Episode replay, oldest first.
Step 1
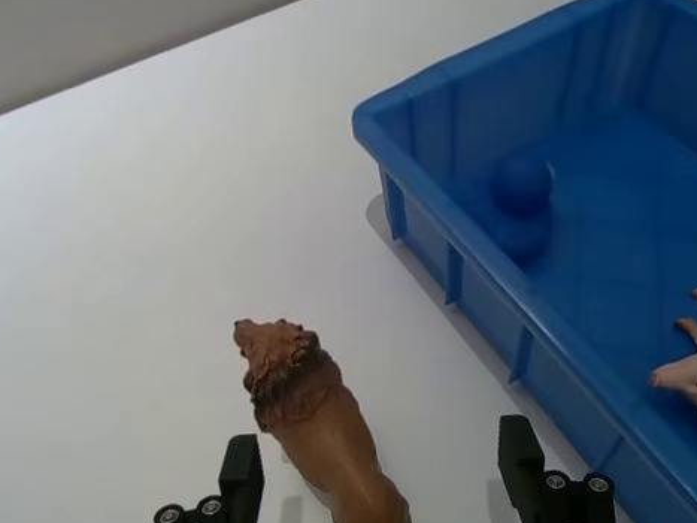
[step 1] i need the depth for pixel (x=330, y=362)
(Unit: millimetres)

198 millimetres

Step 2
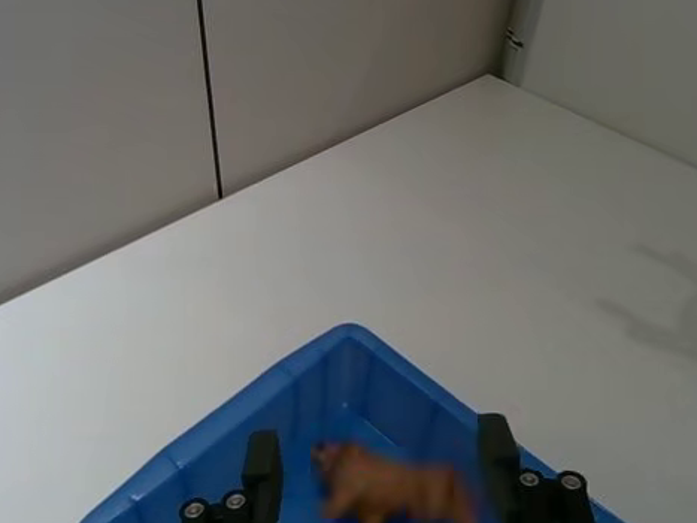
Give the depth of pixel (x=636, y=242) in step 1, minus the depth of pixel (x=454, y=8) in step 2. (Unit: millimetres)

-382 millimetres

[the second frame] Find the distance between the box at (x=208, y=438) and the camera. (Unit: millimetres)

279 millimetres

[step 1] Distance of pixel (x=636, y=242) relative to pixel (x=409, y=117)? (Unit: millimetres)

122 millimetres

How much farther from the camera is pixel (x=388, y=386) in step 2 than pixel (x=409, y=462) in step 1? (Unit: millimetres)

102 millimetres

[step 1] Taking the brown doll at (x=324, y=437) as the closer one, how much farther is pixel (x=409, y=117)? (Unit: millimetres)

75 millimetres

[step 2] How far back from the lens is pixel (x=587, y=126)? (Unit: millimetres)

690 millimetres

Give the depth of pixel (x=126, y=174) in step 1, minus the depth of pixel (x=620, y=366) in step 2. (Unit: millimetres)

-76 millimetres

